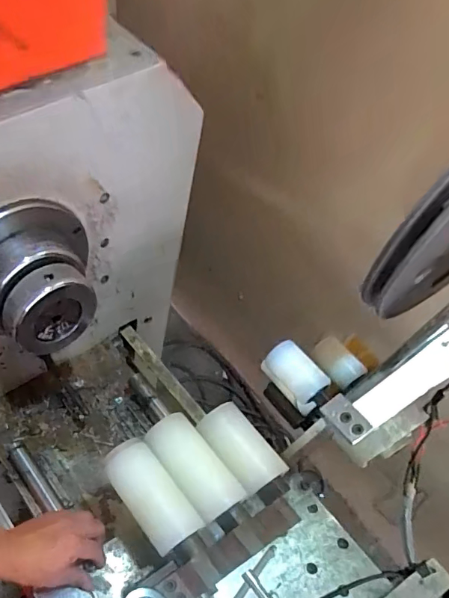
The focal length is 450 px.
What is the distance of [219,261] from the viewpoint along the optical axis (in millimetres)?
1474

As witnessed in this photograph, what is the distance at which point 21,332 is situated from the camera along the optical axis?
515 millimetres

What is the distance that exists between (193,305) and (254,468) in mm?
1089

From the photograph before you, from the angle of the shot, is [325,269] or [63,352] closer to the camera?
[63,352]

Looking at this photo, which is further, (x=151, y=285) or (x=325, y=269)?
(x=325, y=269)

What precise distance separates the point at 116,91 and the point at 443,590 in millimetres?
704

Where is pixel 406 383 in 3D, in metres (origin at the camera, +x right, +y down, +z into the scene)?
(0.160, 0.088, 0.454)

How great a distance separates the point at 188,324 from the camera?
5.182ft

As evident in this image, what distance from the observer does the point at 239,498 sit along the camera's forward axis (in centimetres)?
46.9

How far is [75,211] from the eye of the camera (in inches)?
23.11

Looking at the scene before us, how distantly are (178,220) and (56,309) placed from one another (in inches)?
9.75

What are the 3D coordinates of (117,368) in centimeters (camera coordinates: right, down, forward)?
(-19.1, 13.0, 79.4)

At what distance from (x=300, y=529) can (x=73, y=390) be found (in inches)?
16.46

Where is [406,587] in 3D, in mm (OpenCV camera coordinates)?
(237, 375, 564)

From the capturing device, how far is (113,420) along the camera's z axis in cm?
72.4

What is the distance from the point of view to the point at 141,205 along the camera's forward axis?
65.7 cm

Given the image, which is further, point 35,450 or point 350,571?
point 35,450

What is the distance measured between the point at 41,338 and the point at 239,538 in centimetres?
33.3

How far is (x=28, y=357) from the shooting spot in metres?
0.681

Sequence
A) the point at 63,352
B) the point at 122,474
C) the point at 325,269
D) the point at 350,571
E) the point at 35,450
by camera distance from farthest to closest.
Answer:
the point at 325,269, the point at 63,352, the point at 35,450, the point at 350,571, the point at 122,474

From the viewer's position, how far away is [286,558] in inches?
22.02

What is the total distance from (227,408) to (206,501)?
0.111 metres

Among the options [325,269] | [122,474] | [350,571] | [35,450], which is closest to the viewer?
[122,474]
